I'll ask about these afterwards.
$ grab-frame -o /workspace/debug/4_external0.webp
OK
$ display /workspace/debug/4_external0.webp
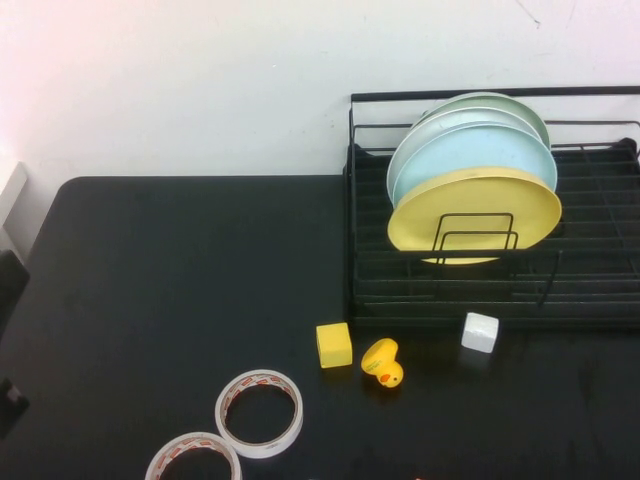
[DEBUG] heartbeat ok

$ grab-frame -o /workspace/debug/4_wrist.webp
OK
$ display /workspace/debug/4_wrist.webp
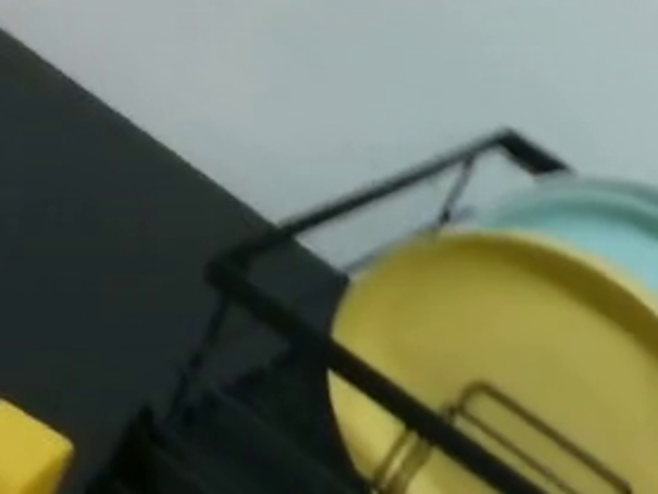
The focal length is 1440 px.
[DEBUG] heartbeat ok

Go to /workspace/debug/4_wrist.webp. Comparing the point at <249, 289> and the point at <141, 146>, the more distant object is the point at <141, 146>.
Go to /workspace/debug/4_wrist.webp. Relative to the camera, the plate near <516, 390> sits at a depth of 61.7 centimeters.
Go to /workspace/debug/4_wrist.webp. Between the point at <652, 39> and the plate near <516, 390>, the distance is 22.8 centimeters.
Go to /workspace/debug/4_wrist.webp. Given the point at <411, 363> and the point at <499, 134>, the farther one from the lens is the point at <499, 134>.
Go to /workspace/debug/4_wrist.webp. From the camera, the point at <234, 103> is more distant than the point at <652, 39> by 14.7 centimeters.
